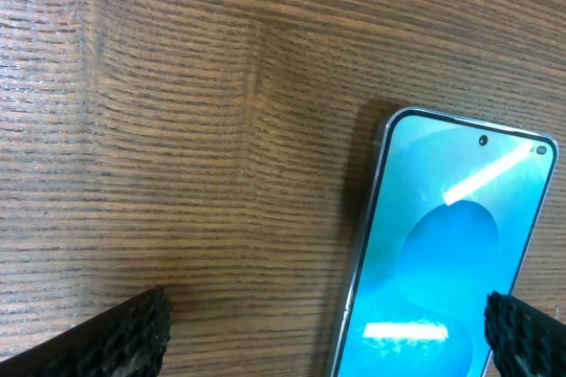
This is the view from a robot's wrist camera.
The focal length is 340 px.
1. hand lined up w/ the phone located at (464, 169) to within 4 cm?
no
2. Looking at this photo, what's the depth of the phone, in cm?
11.1 cm
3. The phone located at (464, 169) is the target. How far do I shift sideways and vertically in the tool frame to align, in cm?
right: 4.4 cm / up: 2.9 cm
